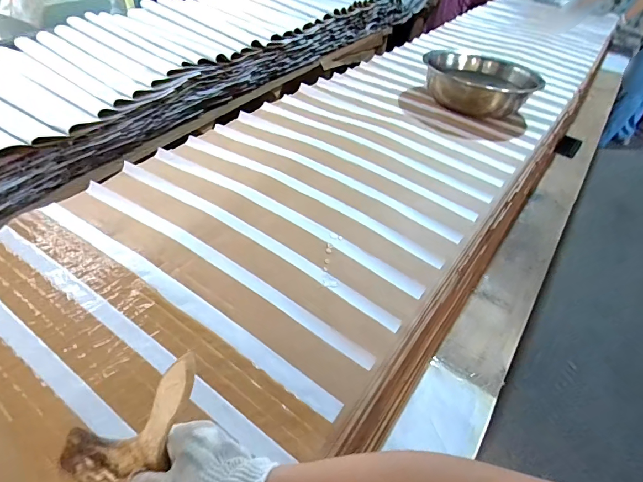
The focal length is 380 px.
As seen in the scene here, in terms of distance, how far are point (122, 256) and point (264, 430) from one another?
1.267 ft

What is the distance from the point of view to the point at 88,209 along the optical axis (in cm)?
76.4

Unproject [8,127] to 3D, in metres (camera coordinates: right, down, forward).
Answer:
(-1.004, -0.364, 1.213)

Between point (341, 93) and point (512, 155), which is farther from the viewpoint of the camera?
point (341, 93)

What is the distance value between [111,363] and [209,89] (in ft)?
4.917

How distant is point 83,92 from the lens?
1.394 m

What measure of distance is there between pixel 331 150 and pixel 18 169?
100.1 cm

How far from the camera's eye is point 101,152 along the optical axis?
143.3 centimetres

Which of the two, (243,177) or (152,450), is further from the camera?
(243,177)

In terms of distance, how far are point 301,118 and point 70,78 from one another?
1020mm

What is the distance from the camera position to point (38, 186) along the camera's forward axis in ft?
4.218

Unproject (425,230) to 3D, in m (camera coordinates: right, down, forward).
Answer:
(0.211, -0.021, 0.769)

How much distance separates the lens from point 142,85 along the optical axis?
1470 millimetres

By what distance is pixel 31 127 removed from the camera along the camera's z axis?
1219mm

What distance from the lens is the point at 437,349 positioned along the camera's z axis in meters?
0.835

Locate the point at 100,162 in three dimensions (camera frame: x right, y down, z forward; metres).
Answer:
(-0.847, -0.301, 1.454)

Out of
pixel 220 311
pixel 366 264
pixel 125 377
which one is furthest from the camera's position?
pixel 366 264

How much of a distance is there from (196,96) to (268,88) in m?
0.548

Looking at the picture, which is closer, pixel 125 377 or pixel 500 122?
pixel 125 377

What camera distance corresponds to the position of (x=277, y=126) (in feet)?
3.445

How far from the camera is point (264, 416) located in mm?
490

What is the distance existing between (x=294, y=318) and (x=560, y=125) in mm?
1185

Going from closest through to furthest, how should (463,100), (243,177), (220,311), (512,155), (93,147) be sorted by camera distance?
(220,311) → (243,177) → (512,155) → (463,100) → (93,147)
